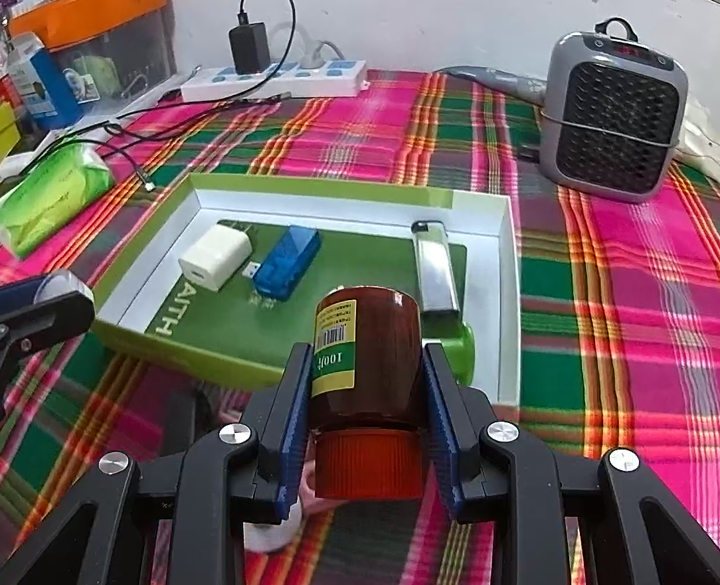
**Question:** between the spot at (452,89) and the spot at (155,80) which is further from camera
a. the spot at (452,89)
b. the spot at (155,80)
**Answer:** b.

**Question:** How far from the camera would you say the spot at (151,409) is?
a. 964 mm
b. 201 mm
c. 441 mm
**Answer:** b.

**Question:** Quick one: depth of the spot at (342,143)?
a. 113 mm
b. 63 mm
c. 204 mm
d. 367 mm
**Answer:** d.

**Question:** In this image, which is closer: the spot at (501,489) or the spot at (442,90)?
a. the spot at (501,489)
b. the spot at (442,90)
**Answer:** a.

